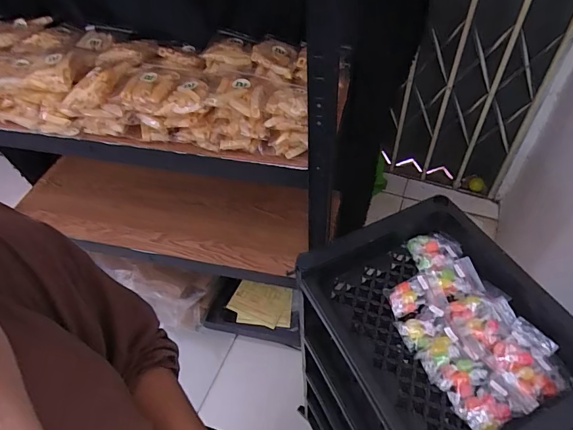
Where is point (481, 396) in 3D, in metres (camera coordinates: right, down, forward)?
(0.224, 0.209, 0.457)

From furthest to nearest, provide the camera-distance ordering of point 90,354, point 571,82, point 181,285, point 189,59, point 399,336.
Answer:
point 571,82
point 181,285
point 189,59
point 399,336
point 90,354

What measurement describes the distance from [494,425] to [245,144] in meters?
0.519

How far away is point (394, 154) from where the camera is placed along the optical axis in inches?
79.69

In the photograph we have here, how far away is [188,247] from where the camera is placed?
105.0 cm

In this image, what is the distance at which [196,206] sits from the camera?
1176 mm

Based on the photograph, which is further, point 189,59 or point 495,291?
point 189,59

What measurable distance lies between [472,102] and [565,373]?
1.372 m

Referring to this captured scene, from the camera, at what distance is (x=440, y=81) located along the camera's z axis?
1595 mm

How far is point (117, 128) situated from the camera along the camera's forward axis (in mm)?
716

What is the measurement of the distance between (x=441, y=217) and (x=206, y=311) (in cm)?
92.5

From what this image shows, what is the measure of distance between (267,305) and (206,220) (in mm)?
380

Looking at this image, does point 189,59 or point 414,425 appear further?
point 189,59

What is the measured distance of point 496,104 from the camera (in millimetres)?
1572

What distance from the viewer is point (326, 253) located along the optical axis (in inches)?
21.73

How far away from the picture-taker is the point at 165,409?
343 millimetres

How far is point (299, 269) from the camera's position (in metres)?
0.546

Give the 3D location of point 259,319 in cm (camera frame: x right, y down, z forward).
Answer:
(-8.7, 34.0, 129.9)

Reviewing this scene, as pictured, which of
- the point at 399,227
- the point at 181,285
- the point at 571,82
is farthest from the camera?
the point at 571,82

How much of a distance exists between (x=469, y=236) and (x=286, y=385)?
3.110ft

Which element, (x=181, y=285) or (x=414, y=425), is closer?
(x=414, y=425)

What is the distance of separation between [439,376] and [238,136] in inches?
18.27

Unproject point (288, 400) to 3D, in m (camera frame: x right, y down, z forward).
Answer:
(0.005, 0.600, 1.292)
